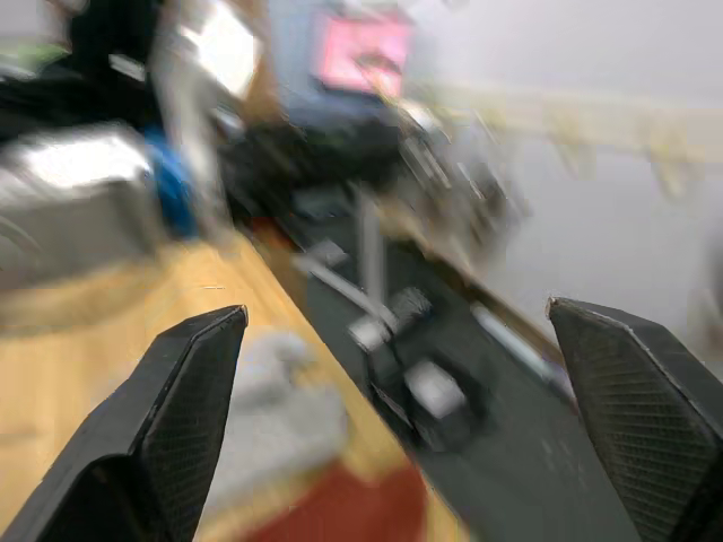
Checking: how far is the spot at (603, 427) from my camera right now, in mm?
82mm or so.

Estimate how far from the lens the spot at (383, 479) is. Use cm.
Approximately 31.6cm.

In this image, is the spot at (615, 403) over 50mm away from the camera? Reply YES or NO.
YES

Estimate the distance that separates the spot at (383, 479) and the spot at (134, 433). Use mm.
Just about 292mm.

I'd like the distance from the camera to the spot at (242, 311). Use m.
I'd estimate 0.103m.

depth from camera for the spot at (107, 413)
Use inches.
Looks like 2.5in.

